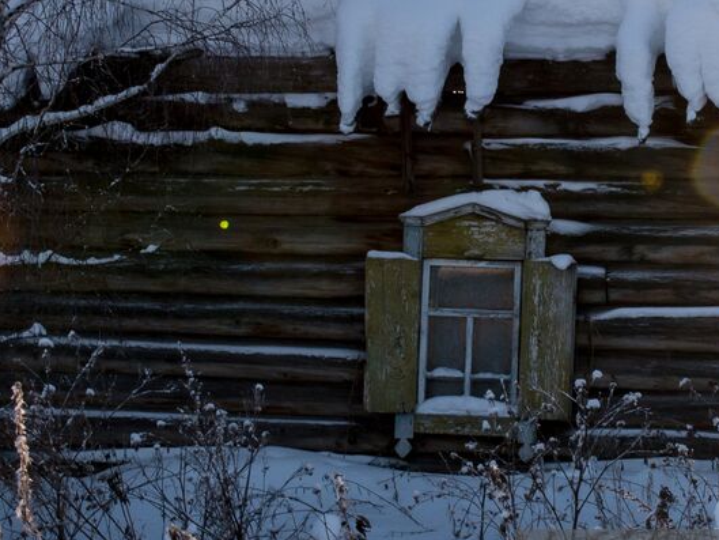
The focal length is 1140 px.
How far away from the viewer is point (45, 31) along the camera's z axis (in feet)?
19.0

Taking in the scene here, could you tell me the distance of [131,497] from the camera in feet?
21.3

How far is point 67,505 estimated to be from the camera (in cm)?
554

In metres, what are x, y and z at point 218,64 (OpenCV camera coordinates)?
(-0.78, -1.17, 6.57)

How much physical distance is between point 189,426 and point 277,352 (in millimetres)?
899

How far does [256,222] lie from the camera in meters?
7.65

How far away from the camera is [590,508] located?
6067 millimetres

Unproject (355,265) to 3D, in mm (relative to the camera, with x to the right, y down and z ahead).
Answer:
(-12, -31, 7487)

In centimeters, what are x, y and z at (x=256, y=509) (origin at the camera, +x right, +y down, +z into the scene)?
(-49, 118, 586)

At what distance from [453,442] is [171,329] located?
2.02m

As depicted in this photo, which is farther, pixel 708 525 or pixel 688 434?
pixel 688 434

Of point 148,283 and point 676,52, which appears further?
point 148,283

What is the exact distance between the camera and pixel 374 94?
22.7 ft

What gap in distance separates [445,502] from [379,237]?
1753 mm

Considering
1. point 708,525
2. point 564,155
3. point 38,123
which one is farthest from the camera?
point 564,155

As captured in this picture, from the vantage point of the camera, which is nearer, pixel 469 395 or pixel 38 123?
pixel 38 123

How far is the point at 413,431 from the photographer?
7.29 meters

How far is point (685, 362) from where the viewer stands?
7.19 meters

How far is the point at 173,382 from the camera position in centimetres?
773

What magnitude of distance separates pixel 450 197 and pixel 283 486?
214 centimetres

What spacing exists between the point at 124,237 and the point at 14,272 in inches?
30.8

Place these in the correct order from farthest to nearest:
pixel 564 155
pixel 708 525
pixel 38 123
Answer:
1. pixel 564 155
2. pixel 38 123
3. pixel 708 525

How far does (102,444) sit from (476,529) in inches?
113
